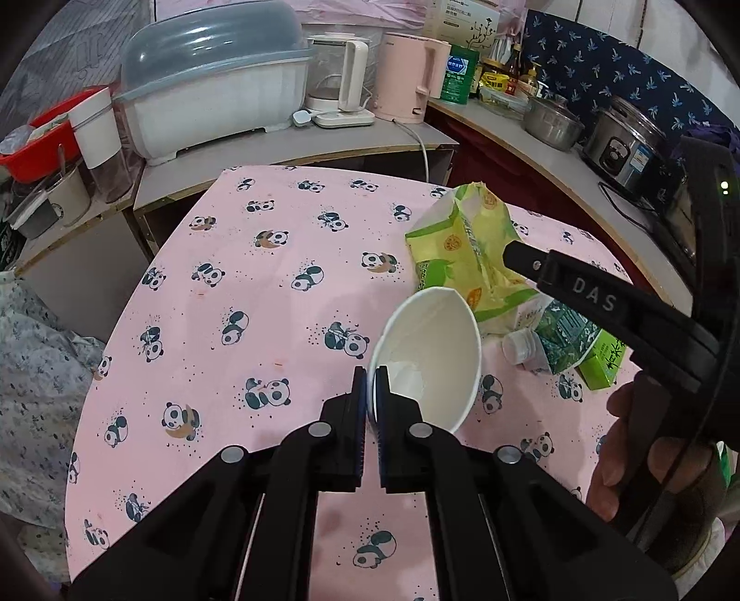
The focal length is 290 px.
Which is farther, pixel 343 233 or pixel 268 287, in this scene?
pixel 343 233

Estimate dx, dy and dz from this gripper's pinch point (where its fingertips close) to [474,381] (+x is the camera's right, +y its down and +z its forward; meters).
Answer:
(0.056, 0.009, 0.011)

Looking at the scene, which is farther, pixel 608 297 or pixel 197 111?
pixel 197 111

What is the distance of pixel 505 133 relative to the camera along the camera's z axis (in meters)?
0.549

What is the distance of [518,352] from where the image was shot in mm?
205

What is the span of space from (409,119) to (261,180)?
17.92 inches

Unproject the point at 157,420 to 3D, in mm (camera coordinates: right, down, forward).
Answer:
(-165, 93, 160)

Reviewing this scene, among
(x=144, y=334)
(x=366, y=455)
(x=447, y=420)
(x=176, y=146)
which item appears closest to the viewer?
(x=447, y=420)

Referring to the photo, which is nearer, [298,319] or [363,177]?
[298,319]

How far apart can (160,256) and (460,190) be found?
1.071 feet

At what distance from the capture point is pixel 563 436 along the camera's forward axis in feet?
0.609

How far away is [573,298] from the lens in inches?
3.56

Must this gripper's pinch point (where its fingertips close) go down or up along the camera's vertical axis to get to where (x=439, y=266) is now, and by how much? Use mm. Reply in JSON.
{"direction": "up", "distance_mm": 63}

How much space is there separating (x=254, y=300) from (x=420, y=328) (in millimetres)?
155

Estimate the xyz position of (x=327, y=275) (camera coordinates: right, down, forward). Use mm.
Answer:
(-40, -23, 261)

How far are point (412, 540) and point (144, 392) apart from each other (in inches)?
9.09

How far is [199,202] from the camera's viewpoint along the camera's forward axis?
316 millimetres

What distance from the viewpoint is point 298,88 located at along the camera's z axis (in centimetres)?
44.1

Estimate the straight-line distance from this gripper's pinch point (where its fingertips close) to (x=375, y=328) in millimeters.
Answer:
103

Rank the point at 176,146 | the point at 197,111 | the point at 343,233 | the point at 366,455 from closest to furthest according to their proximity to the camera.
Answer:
the point at 366,455 → the point at 343,233 → the point at 197,111 → the point at 176,146

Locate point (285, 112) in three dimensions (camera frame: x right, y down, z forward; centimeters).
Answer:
(-17.5, -38.4, 47.1)

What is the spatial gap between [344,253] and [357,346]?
0.102m

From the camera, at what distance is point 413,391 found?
0.506 feet

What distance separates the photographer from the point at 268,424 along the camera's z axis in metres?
0.177

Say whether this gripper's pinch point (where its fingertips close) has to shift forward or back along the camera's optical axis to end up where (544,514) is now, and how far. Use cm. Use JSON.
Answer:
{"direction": "back", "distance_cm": 8.5}

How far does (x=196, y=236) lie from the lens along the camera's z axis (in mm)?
278

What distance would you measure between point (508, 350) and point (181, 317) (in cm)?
28.9
